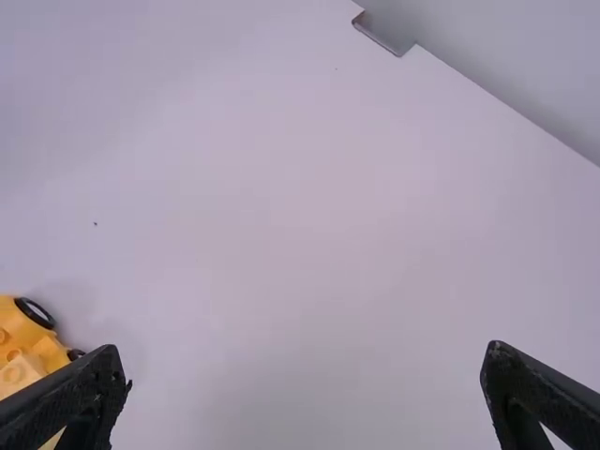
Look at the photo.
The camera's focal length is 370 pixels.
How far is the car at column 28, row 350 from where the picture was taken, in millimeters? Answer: ~215mm
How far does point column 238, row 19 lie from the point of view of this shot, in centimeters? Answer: ~35.8cm
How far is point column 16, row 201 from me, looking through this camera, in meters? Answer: ~0.265m
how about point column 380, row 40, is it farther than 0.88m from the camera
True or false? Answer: False
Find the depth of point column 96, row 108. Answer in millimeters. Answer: ~302mm
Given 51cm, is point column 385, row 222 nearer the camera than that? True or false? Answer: True
